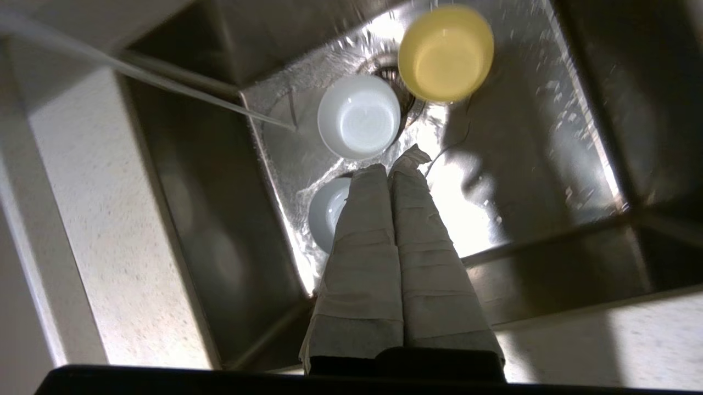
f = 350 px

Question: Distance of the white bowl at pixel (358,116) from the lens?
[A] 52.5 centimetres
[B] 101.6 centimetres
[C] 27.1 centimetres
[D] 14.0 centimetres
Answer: A

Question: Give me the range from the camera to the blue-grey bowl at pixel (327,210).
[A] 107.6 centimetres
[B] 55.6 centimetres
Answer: B

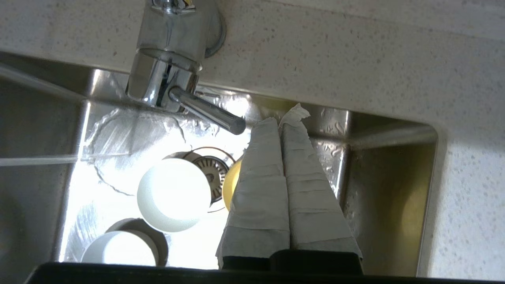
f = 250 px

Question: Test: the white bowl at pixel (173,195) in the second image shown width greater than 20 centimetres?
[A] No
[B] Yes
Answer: A

